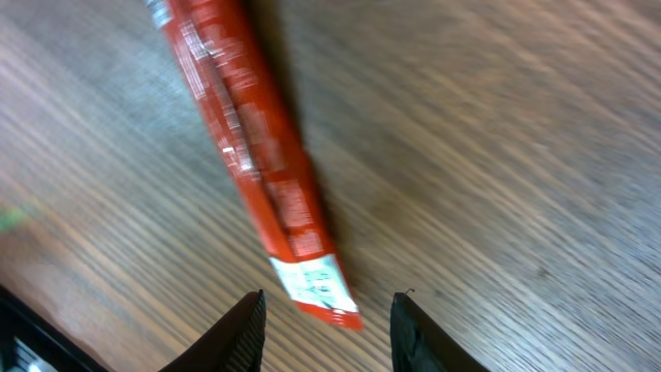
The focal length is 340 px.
Question: From the tips of the fingers, how far forward along the approach axis is the red stick packet near (202, 25)? Reply in plain English.
Answer: 31 mm forward.

Question: What lateral offset separates the red stick packet near (202, 25) from the gripper's fingertips? Reply in plain English.
Answer: Something like 35 mm left.

